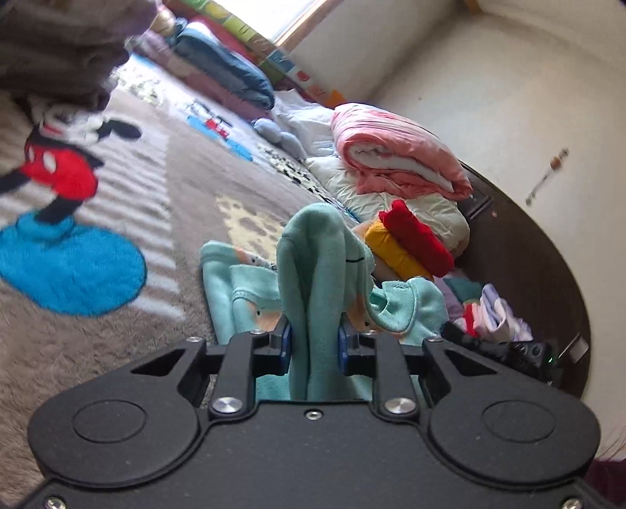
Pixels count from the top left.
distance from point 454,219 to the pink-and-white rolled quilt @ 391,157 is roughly 33.2 centimetres
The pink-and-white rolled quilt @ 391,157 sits 100.5 centimetres from the camera.
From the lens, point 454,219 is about 100.9 centimetres away.
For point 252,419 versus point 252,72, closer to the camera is point 252,419.
